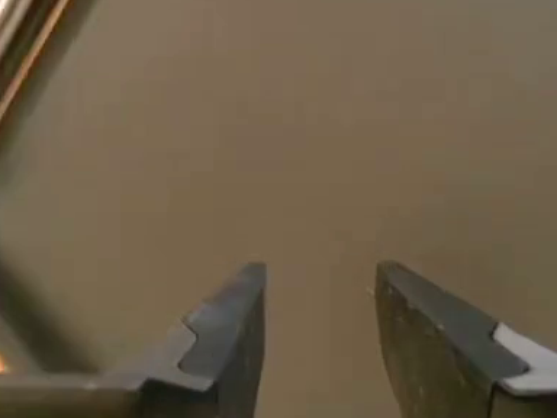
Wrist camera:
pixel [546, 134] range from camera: 0.20 m
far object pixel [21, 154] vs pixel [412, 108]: pixel [21, 154]
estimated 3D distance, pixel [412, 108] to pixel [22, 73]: 0.24 m
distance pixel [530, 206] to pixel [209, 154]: 0.16 m
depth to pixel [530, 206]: 0.20 m
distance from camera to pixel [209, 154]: 0.25 m
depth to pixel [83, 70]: 0.28 m
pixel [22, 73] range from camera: 0.30 m
